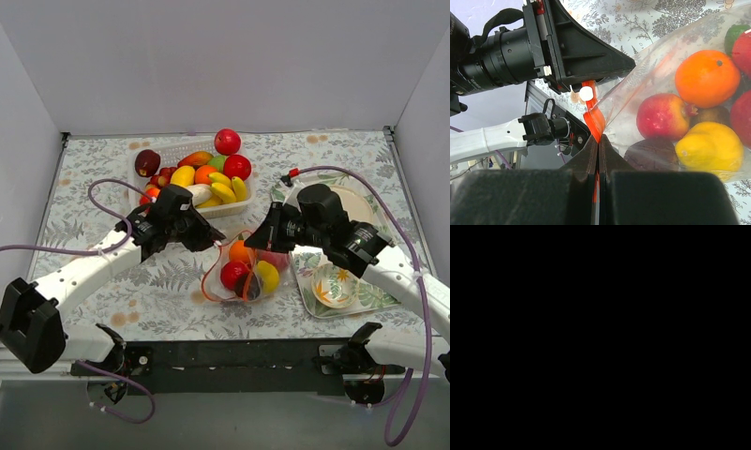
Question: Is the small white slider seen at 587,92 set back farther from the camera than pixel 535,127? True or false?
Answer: False

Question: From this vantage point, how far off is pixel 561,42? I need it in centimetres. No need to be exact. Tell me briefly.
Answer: Close to 19cm.

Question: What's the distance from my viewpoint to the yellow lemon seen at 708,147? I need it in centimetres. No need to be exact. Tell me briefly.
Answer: About 22cm from the camera.

